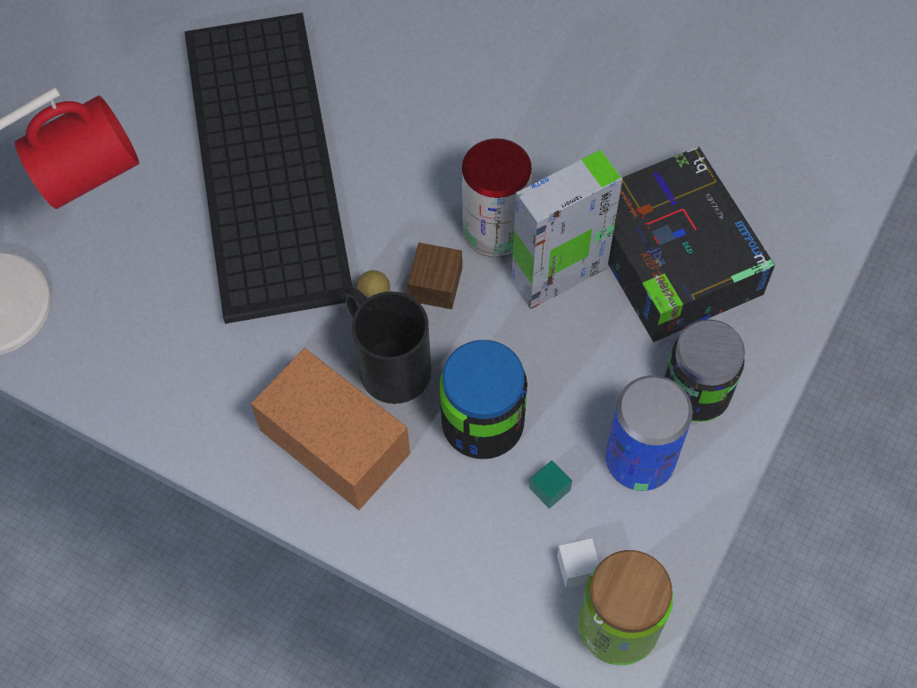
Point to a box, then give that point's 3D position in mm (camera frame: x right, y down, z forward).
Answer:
(331, 428), at (-114, 76, 1297)

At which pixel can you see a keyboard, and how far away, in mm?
(266, 169), 1480 mm

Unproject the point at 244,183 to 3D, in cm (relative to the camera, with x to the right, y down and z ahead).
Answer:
(-21.9, -16.5, 147.0)

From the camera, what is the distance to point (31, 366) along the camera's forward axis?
1.400 metres

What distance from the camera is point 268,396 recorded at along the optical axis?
1311mm

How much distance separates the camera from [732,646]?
2.057 metres

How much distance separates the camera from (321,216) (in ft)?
4.763

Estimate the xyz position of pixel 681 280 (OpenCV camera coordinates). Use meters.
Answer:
(0.212, -0.060, 1.364)

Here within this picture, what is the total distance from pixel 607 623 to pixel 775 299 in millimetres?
418

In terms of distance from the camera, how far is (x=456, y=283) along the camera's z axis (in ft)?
4.644

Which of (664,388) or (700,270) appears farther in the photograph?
(700,270)

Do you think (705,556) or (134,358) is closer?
(705,556)

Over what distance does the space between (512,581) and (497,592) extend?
1.7cm

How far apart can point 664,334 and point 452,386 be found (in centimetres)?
24.8

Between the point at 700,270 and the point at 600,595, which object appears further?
the point at 700,270

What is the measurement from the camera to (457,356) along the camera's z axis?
1.281m

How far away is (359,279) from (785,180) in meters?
0.455

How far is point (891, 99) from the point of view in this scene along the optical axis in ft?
5.012

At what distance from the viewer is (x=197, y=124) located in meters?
1.508
